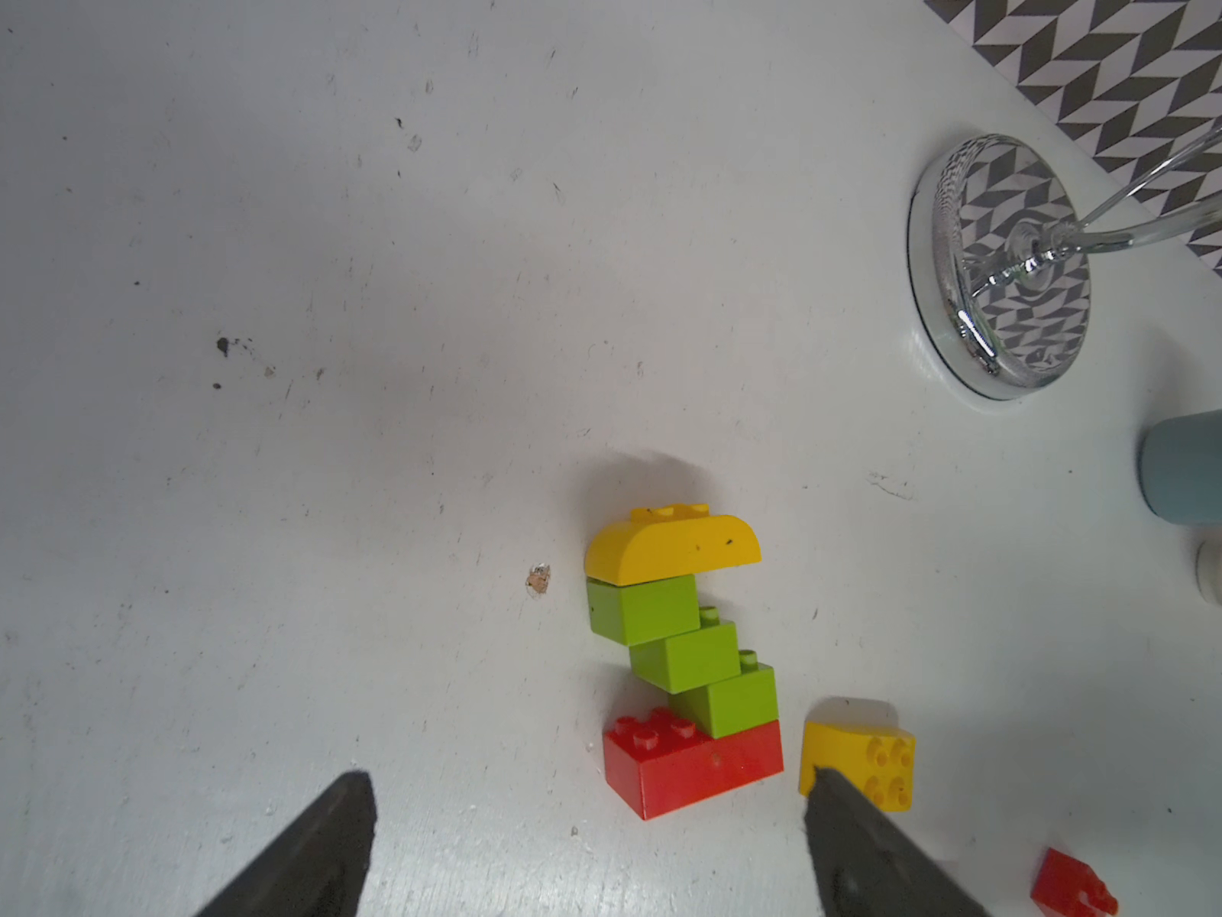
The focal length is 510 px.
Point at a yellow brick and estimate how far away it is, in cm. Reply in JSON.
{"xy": [873, 753], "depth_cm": 24.1}
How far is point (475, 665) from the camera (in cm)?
19.5
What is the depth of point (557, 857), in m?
0.20
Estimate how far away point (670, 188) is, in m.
0.25
